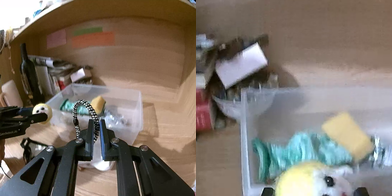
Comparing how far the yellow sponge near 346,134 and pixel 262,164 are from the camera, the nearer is pixel 262,164.
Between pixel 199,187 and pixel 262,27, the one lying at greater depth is pixel 262,27.
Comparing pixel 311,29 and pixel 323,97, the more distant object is pixel 311,29.
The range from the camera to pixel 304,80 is 424 mm.
